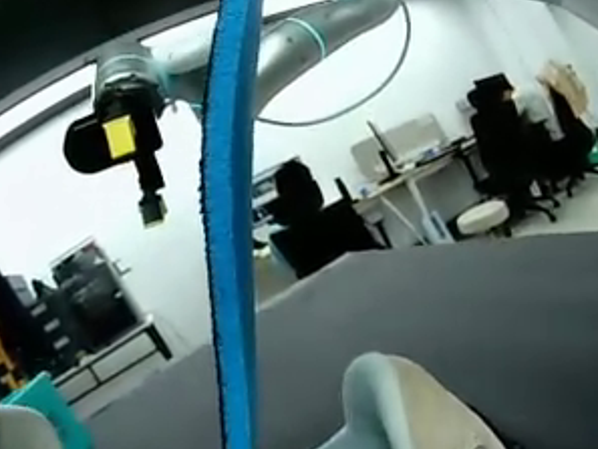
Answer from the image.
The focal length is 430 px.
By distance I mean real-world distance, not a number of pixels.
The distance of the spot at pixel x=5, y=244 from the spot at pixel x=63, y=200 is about 0.56 m.
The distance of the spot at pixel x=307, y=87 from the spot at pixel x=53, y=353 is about 2.87 m.
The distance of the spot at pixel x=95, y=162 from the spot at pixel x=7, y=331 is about 2.23 m.
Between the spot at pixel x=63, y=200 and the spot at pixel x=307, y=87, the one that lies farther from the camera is the spot at pixel x=307, y=87.
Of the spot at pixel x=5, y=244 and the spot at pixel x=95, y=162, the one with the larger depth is the spot at pixel x=5, y=244.
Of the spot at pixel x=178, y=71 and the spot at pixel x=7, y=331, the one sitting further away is the spot at pixel x=7, y=331.
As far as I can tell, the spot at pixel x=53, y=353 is 2.29 m from the camera.
